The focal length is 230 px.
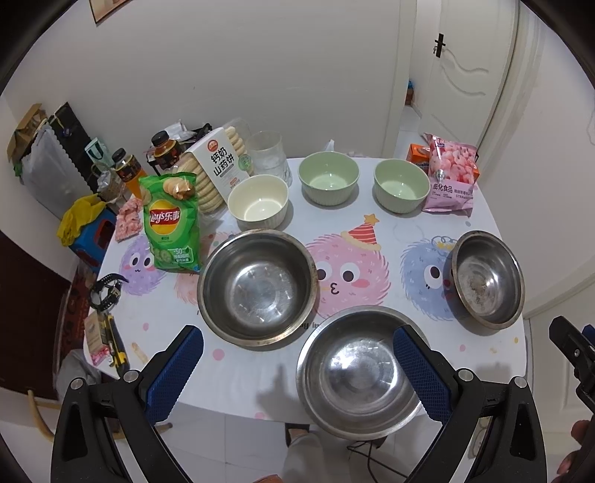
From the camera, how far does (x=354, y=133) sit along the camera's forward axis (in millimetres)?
991

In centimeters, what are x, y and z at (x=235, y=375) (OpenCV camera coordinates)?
(-9.9, 18.0, 31.3)

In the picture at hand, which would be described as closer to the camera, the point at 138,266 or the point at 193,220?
the point at 193,220

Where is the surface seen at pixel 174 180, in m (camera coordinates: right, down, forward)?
(-0.195, -0.125, 0.307)

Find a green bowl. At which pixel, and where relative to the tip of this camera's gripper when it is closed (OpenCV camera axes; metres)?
(329, 177), offset (0.065, -0.210, 0.332)

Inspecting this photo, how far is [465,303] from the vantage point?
27.4cm

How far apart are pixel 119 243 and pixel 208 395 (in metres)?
0.431

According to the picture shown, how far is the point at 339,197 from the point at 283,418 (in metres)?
0.380

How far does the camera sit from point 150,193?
310mm

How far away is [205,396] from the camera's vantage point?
29.7 centimetres

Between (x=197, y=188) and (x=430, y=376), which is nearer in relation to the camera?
(x=430, y=376)

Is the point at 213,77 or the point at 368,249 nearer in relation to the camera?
the point at 368,249

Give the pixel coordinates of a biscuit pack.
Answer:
[216,167]

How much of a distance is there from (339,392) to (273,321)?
149 mm

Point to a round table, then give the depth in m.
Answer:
[260, 394], 0.298 m

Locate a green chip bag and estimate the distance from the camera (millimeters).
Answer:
(171, 227), 341 millimeters

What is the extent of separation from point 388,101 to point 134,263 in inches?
43.98

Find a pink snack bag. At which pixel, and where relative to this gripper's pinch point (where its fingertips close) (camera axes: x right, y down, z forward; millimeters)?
(452,178), offset (301, -193, 226)

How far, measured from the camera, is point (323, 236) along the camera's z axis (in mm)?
406

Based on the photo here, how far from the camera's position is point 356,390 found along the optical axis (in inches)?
11.40

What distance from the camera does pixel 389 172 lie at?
16.58 inches

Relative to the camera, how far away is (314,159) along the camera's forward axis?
1.401 ft

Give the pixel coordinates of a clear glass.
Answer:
(266,154)
